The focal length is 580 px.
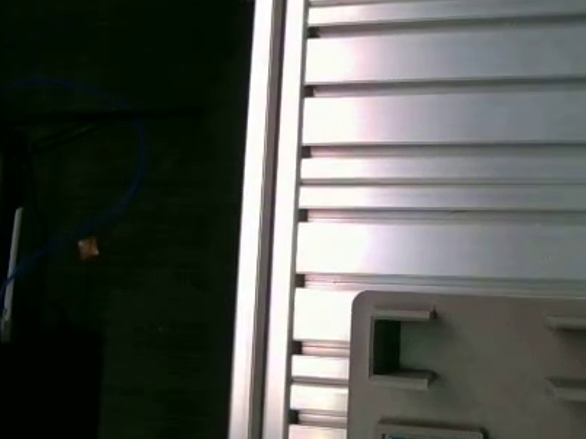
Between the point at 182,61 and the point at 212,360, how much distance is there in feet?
2.294

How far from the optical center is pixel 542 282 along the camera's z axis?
0.318 m

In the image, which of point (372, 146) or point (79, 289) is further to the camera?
point (79, 289)

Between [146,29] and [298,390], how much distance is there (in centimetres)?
125.1

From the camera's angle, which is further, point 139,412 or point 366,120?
point 139,412

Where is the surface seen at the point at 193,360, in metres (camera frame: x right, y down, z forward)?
(-0.222, 0.319, 1.344)

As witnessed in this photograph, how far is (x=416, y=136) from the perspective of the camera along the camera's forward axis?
0.330 metres

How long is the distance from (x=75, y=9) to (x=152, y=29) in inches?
7.97

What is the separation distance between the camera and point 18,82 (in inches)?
57.64

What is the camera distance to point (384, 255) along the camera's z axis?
335 millimetres

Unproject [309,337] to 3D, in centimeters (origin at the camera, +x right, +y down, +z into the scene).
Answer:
(1.1, 7.0, 34.8)

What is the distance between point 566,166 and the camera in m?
0.316

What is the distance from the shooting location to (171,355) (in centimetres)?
135.3

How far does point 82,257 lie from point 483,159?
123.1 centimetres

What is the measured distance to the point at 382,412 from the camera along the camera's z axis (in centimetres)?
32.7

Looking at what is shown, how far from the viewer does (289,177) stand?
0.351m

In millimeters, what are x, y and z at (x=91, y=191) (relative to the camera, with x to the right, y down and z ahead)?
(-467, -66, 1400)

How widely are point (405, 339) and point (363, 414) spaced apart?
49 mm

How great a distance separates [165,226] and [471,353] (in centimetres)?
111.8

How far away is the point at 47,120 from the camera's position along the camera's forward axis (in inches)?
57.22

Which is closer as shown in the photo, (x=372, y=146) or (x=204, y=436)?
(x=372, y=146)
